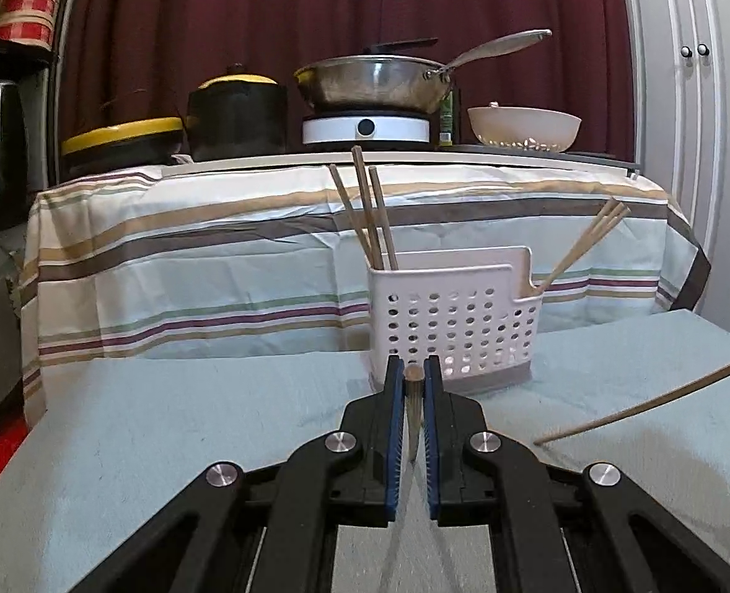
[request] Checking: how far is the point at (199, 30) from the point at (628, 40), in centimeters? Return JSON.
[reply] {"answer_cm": 126.2}
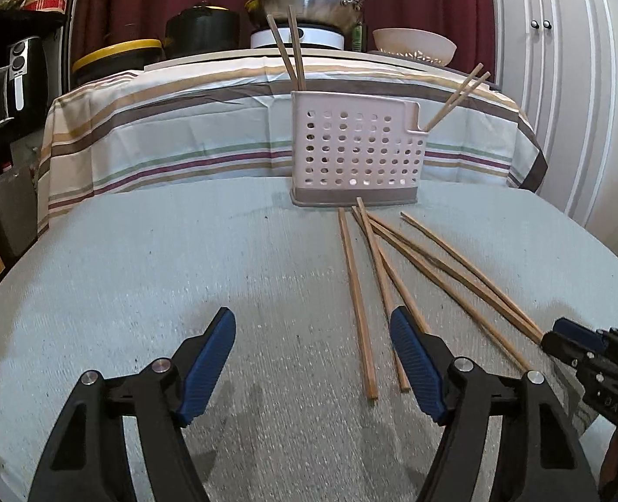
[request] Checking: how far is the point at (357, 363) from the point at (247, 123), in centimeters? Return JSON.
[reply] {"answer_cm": 46.7}
